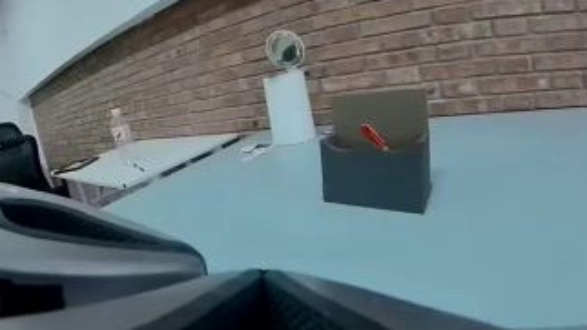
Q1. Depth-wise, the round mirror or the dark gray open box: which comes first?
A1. The dark gray open box.

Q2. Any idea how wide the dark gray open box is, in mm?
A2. 153 millimetres.

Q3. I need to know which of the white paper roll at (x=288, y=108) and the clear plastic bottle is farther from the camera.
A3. The clear plastic bottle.

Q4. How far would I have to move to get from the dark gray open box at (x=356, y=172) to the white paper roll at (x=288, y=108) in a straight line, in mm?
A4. 447 millimetres.

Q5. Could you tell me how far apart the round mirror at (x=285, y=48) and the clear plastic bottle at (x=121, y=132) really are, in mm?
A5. 678 millimetres.

